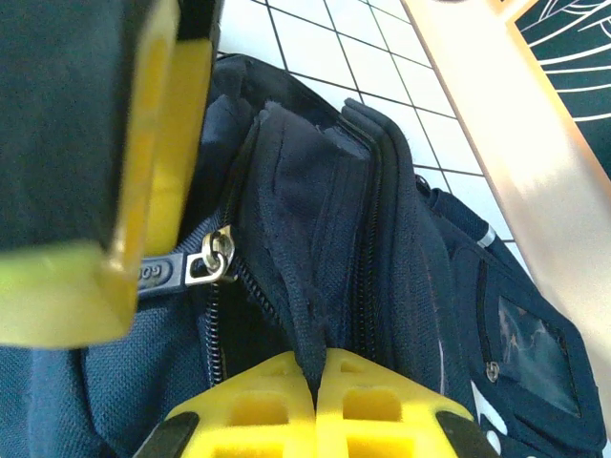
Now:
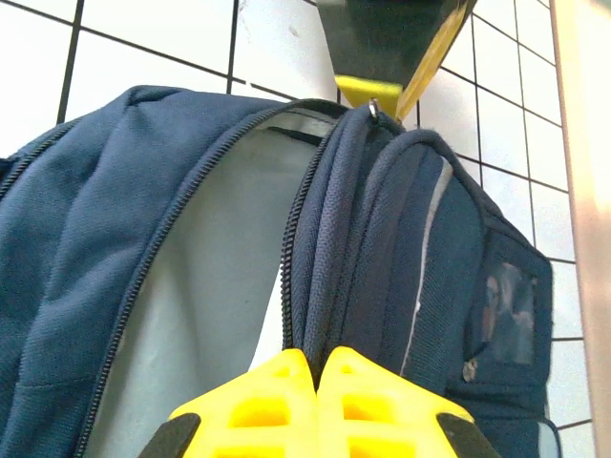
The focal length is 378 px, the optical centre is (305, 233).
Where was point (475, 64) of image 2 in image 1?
[353, 74]
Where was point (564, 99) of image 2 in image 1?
[451, 95]
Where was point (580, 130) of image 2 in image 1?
[475, 117]
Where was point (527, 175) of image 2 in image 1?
[437, 165]
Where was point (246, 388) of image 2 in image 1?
on the gripper
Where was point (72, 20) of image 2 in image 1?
out of view
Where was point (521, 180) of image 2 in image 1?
[433, 171]
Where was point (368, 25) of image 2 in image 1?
out of view
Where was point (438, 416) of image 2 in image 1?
on the gripper
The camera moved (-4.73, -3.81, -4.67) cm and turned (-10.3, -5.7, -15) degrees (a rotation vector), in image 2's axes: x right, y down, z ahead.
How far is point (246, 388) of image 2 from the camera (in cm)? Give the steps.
In image 1: it moves with the camera, so can't triangulate
Depth by eye ≈ 7.2 cm
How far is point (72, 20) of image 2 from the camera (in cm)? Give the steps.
In image 1: out of view, so can't triangulate
Depth by eye ≈ 23.2 cm
